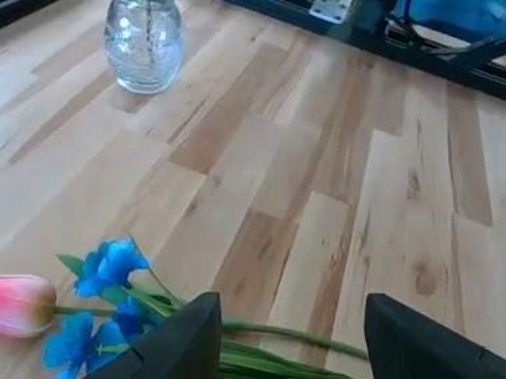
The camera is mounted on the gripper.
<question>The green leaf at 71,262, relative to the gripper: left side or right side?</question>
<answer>I'd say left.</answer>
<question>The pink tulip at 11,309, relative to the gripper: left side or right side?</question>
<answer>I'd say left.</answer>
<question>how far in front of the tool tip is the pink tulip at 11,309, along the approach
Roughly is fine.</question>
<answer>Roughly 11 cm.</answer>
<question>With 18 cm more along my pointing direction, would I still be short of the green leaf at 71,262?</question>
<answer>no</answer>
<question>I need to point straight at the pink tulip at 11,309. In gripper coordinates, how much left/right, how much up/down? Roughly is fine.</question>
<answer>Go 14 cm to the left and 6 cm down.</answer>
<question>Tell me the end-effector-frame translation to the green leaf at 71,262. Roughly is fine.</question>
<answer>The TCP reaches the green leaf at 71,262 after a tool-frame translation of 12 cm to the left, 4 cm down and 13 cm forward.</answer>
